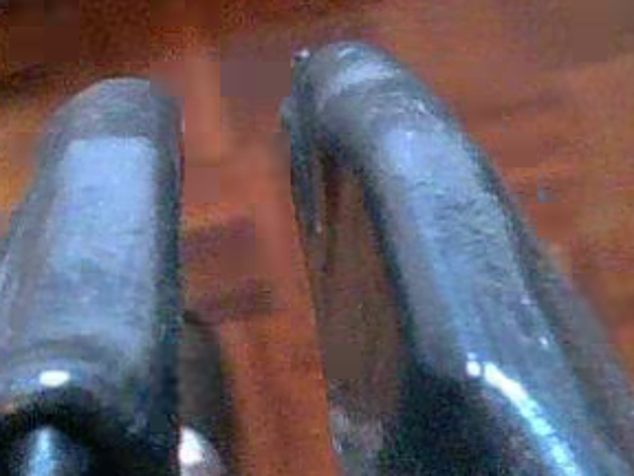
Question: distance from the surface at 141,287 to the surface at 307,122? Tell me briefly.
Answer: Around 3.1cm, point to point.

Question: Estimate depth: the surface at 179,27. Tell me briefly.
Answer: About 68.1cm from the camera.

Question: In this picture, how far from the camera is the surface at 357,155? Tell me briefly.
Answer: Its depth is about 7.2cm.

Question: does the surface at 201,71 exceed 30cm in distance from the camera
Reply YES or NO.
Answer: YES.

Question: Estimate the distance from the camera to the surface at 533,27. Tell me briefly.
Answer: Maybe 71.6cm.

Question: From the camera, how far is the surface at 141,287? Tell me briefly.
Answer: That's 6.2cm.

